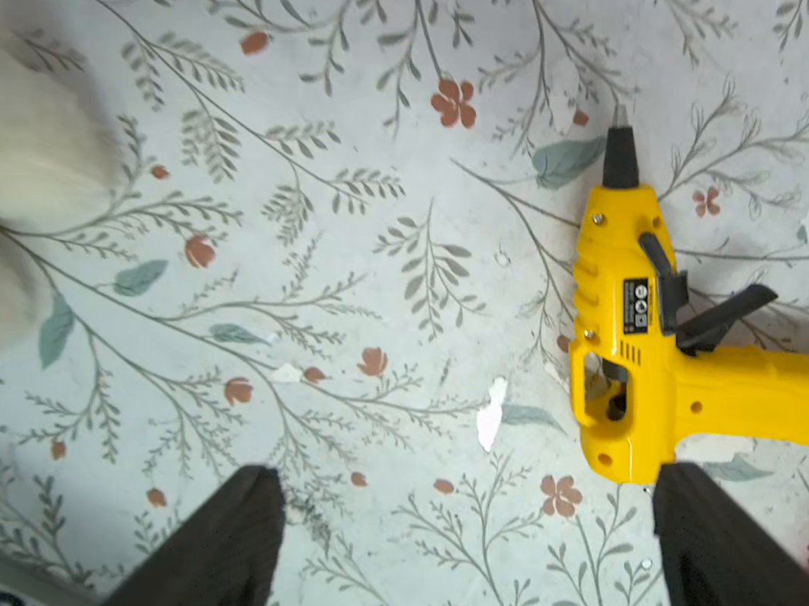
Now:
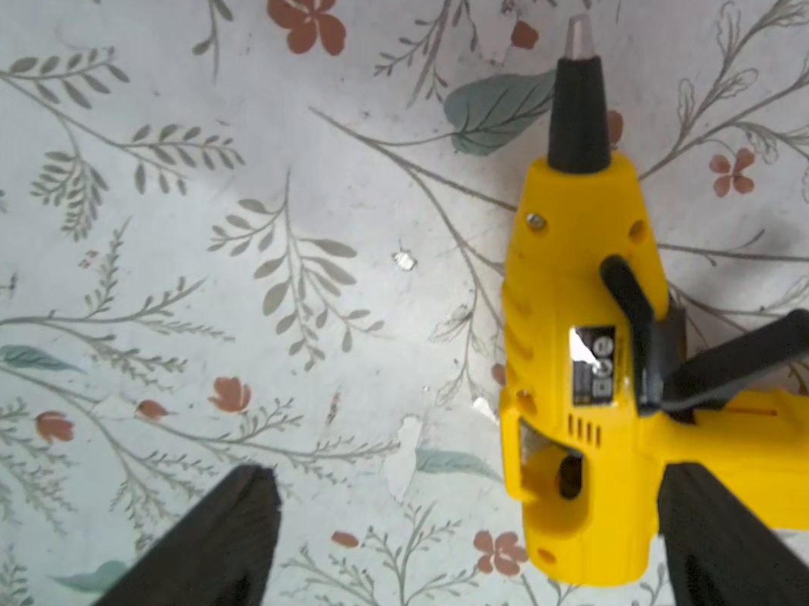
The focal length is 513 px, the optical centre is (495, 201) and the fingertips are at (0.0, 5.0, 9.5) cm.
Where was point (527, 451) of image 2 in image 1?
[589, 385]
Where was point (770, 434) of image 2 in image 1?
[744, 362]
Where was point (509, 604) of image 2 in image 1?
[566, 545]
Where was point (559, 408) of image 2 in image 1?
[615, 337]
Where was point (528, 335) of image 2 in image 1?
[595, 288]
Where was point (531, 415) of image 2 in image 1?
[596, 347]
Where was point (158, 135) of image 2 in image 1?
[352, 175]
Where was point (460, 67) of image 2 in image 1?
[543, 136]
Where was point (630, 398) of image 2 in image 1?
[659, 327]
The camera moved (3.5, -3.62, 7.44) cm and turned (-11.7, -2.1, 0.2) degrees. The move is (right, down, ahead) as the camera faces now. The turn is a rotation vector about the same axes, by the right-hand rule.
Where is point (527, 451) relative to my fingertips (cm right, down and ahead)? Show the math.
Same point in image 1: (589, 385)
Lens distortion: small
Without the rotation = (589, 385) rotated by (11.7, 2.1, -0.2) degrees = (604, 274)
Disparity in y = 274 - 451 = -177 px
Pixels from centre = 274 - 201 = 73 px
Depth = (focal length × move down - pixels from centre × move ahead) / disparity = (513 × (-3.62) - 73 × 7.44) / (-177) = (-1857.06 - 543.12) / (-177) = -2400.18 / (-177) = 13.6 cm
Right of the camera ≈ 0.9 cm
Down from the camera ≈ 6.2 cm
Offset = (right, down, depth) - fingertips = (0.9, 6.2, 13.6) - (0.0, 5.0, 9.5) = (0.9, 1.2, 4.1) cm
Would closing now pinch that exact spot? no
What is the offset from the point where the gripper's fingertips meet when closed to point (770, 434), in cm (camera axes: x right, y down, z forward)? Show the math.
Same point in image 1: (744, 362)
Lens distortion: small
Without the rotation = (744, 362) rotated by (11.7, 2.1, -0.2) degrees = (757, 253)
Disparity in y = 253 - 434 = -181 px
Pixels from centre = 253 - 201 = 52 px
Depth = (focal length × move down - pixels from centre × move ahead) / disparity = (513 × (-3.62) - 52 × 7.44) / (-181) = (-1857.06 - 386.88) / (-181) = -2243.94 / (-181) = 12.4 cm
Right of the camera ≈ 6.7 cm
Down from the camera ≈ 5.3 cm
Offset = (right, down, depth) - fingertips = (6.7, 5.3, 12.4) - (0.0, 5.0, 9.5) = (6.7, 0.3, 2.9) cm
Would closing now pinch that exact spot? no
